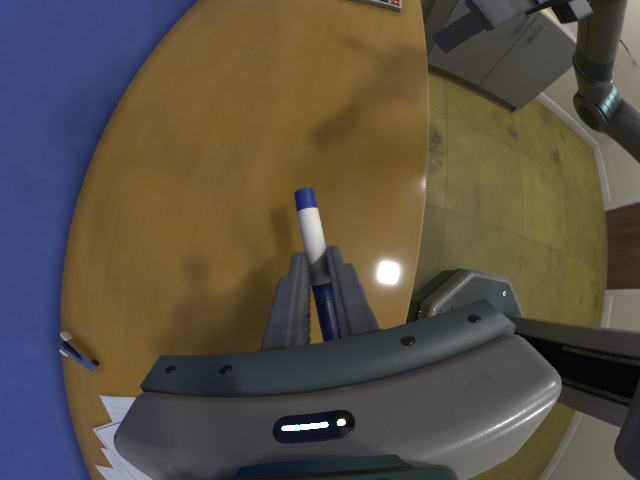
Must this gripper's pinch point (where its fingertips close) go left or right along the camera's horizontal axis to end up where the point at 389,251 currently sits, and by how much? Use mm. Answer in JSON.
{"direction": "right", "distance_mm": 86}

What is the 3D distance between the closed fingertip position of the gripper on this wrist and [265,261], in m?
0.10

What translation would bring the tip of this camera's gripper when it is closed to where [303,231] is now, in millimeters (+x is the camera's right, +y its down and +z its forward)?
(-12, -26, -6)

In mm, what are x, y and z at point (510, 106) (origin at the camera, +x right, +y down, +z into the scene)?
(1388, -972, 1209)

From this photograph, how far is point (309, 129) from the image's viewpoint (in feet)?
1.00

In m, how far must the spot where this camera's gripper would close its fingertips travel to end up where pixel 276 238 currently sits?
0.09

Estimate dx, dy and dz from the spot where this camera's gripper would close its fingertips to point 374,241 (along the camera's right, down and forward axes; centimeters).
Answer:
(6.8, -1.7, 8.3)

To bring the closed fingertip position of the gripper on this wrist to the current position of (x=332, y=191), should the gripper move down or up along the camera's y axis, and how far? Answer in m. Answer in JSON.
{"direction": "up", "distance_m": 0.078}

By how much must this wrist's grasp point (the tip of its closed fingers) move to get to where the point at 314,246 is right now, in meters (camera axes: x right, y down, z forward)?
(-0.003, -0.013, -0.010)

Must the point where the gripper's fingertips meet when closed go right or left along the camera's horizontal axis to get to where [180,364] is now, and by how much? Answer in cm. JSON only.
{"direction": "left", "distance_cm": 4.9}

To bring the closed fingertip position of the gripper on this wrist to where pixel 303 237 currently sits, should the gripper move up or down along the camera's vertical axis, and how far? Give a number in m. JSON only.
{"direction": "up", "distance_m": 0.021}

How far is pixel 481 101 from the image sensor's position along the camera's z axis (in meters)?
1.22

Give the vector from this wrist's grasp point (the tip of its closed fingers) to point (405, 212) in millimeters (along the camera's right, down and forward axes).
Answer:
(111, -54, 90)

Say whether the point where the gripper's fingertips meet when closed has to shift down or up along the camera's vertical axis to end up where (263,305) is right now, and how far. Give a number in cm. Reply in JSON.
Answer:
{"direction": "down", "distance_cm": 5.8}

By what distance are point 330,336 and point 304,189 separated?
0.12 metres

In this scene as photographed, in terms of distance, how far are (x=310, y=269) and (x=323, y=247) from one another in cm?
2.1

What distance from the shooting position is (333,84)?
318 millimetres

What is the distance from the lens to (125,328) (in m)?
0.26

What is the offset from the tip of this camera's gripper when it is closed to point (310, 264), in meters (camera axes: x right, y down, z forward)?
(-0.006, 0.001, -0.010)

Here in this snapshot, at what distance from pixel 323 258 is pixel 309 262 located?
0.039 feet
